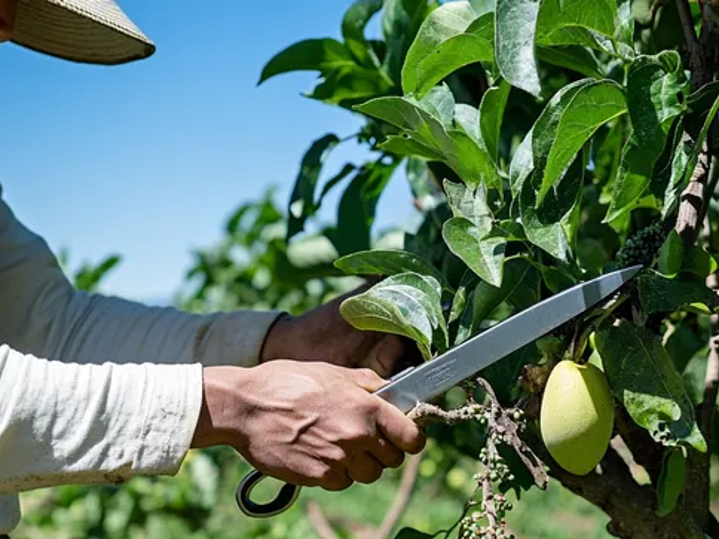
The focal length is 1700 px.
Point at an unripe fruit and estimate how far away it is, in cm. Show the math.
Location: (577, 416)
Opposite edges: (575, 363), (578, 474)
Size in pixels = √((578 - 575)² + (474 - 363)²) = 111 px
Actual size ≈ 8.0 cm
Distance from the camera = focal length · actual size / size in pixels = 1700 · 8.0 / 111 = 122.5 cm
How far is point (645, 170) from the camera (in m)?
1.154
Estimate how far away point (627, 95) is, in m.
1.135
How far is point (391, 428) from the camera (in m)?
1.294
